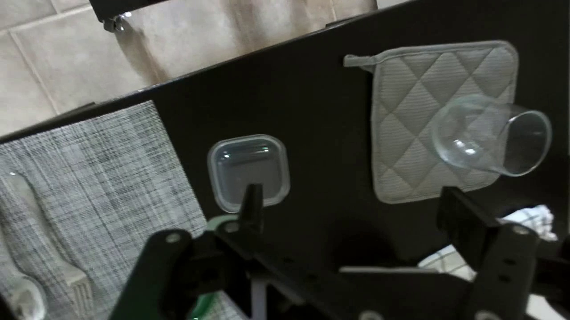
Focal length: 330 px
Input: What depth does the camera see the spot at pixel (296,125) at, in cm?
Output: 39.2 cm
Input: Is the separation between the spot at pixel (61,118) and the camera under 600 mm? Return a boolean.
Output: true
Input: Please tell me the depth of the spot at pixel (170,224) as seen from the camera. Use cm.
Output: 38.8 cm
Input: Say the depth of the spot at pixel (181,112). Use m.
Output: 0.355 m
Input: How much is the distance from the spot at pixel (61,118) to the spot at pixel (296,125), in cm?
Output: 24.6 cm
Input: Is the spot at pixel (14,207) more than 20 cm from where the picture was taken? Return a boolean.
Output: true
